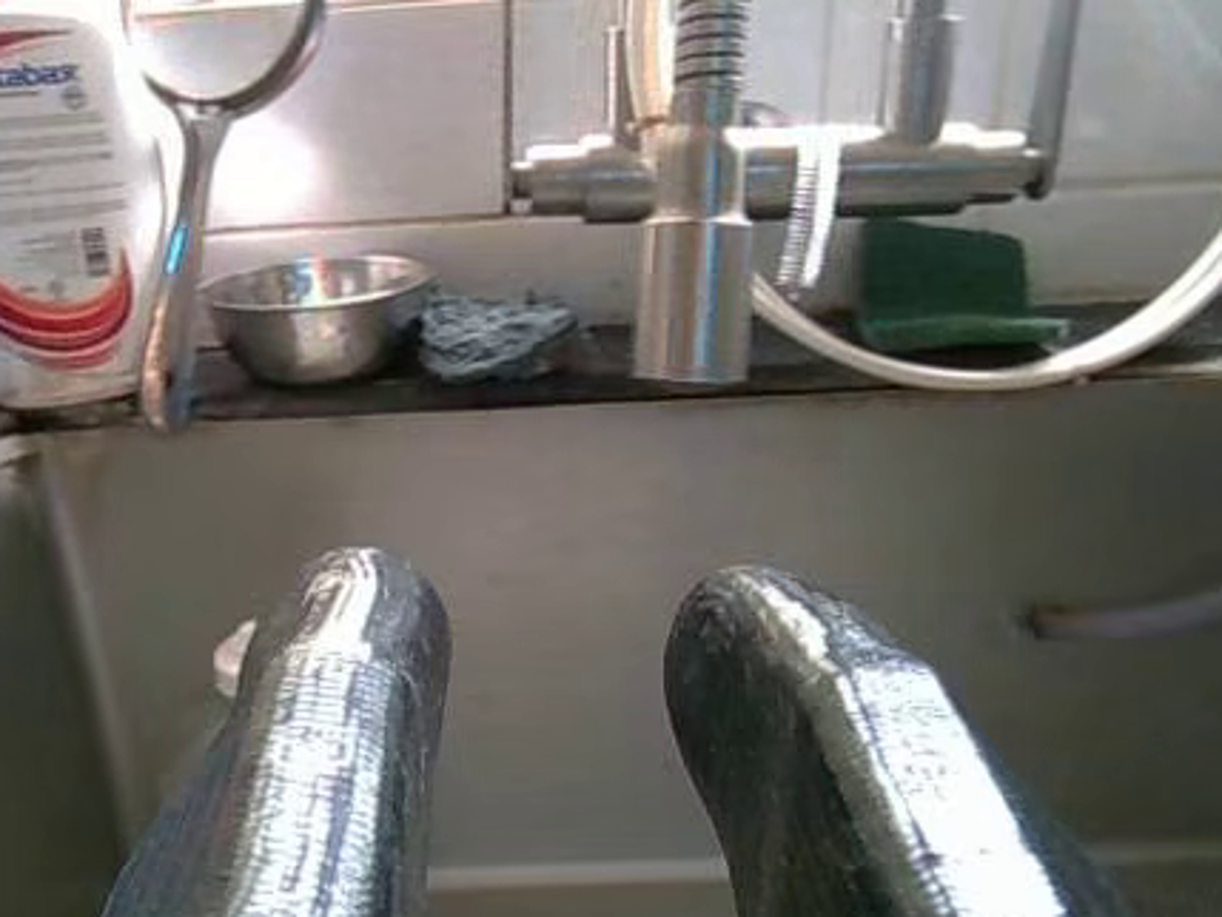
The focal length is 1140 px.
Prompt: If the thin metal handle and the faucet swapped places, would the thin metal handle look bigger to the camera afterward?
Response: Yes

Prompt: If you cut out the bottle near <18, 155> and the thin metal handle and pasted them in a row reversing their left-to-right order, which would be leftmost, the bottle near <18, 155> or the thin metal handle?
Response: The thin metal handle

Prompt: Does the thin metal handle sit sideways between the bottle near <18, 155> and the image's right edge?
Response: Yes

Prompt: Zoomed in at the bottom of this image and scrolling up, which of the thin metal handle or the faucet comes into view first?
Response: The faucet

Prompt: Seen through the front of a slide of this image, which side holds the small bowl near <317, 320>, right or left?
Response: Left

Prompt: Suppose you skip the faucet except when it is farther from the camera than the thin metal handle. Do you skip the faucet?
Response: Yes

